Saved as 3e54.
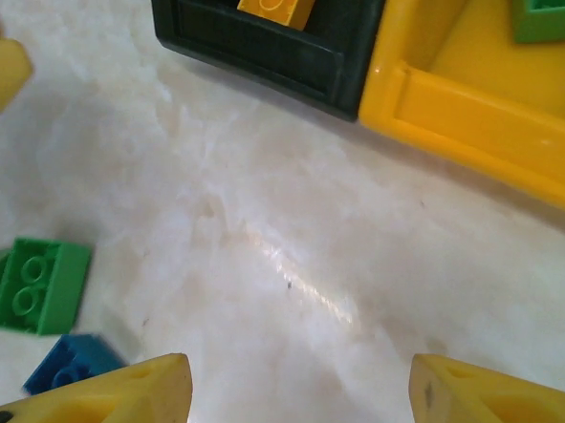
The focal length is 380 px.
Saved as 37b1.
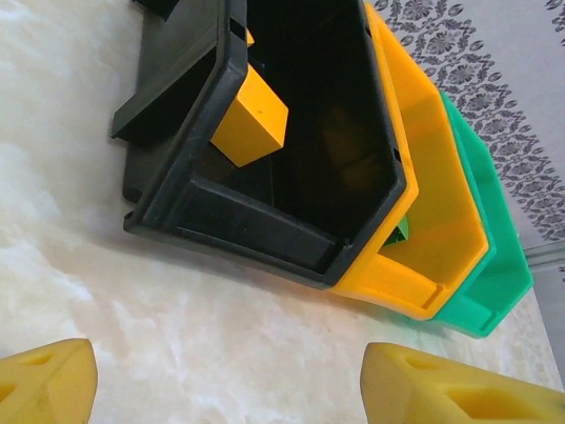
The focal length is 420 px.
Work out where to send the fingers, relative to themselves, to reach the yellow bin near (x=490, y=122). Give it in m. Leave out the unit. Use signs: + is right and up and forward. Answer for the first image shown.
[0.070, 0.049, 0.071]
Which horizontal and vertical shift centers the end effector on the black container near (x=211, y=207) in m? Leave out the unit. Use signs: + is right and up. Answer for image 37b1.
[-0.006, 0.004]
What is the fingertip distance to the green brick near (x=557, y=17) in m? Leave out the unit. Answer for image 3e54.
0.183
